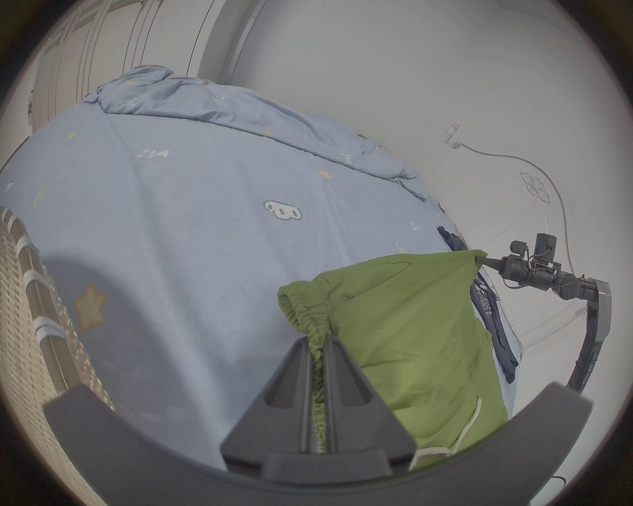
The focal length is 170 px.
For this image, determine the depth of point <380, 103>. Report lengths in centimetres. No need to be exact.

110 cm

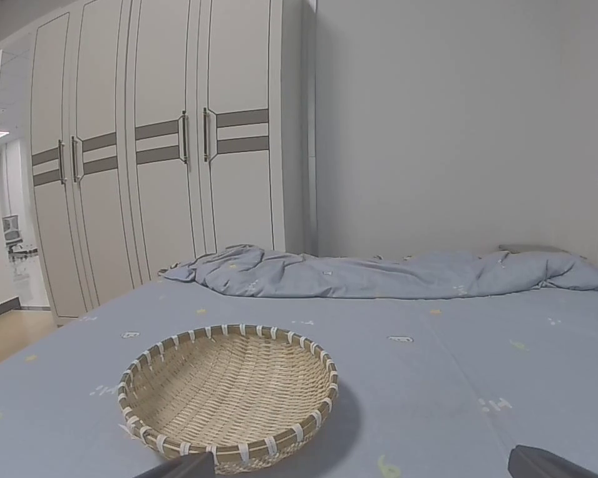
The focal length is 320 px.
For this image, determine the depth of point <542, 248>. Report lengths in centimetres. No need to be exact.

163 cm

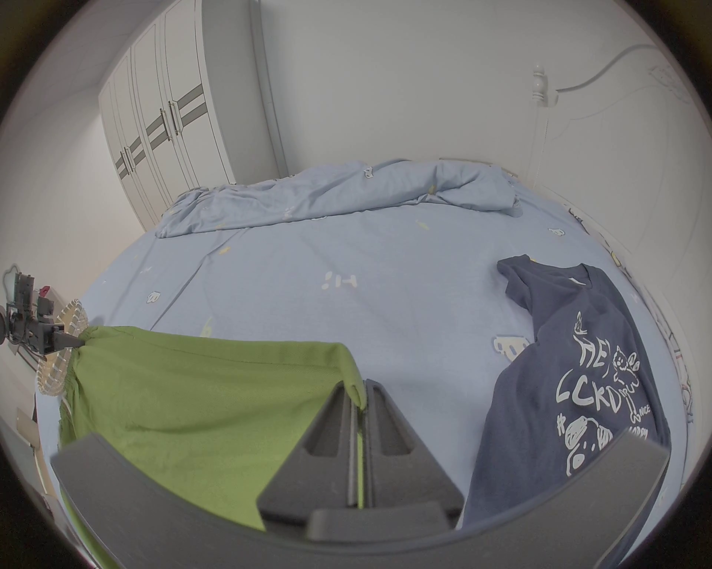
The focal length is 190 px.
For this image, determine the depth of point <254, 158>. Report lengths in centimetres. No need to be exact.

104 cm

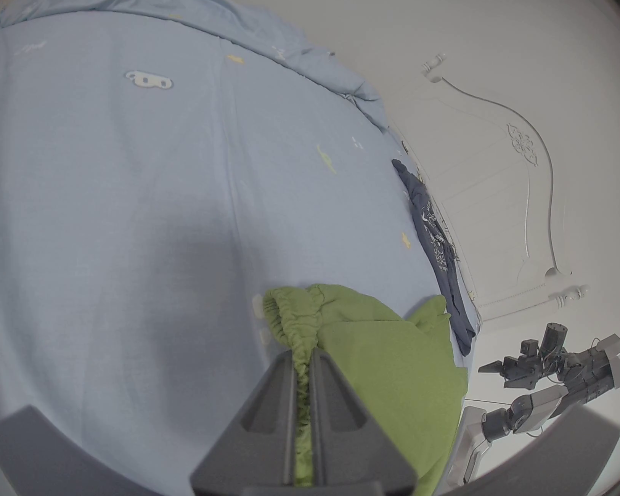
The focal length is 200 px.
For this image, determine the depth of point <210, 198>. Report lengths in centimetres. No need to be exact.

13 cm

